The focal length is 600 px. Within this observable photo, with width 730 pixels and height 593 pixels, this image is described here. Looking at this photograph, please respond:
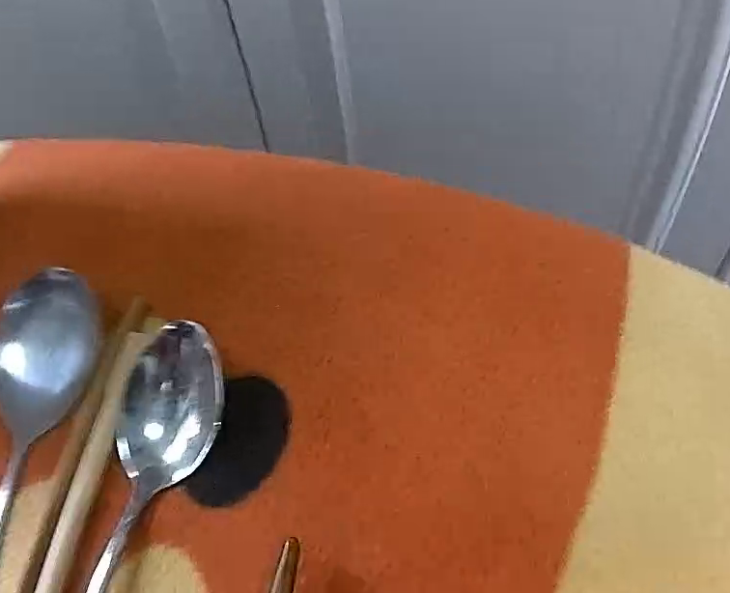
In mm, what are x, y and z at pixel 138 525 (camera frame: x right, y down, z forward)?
(-56, 56, 132)

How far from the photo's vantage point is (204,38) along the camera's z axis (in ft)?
1.648

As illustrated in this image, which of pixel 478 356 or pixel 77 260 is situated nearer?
pixel 478 356

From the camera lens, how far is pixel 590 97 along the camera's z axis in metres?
0.419

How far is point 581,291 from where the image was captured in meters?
0.171

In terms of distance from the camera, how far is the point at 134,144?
23.0 cm

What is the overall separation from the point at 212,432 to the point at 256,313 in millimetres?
41

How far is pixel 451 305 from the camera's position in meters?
0.169

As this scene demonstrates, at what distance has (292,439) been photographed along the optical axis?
0.478 feet

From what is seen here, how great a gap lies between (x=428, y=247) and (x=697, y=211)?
0.379 metres

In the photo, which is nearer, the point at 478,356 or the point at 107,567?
the point at 107,567

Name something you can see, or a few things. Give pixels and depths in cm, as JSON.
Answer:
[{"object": "gold fork", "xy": [281, 578], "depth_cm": 11.7}]

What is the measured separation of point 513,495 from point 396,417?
1.39 inches

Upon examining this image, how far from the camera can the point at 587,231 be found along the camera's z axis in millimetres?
185

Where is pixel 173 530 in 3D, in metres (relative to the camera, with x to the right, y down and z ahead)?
(-0.047, 0.056, 0.132)

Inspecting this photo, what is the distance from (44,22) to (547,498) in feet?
2.090

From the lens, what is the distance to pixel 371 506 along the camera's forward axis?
134mm

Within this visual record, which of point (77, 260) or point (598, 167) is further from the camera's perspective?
point (598, 167)
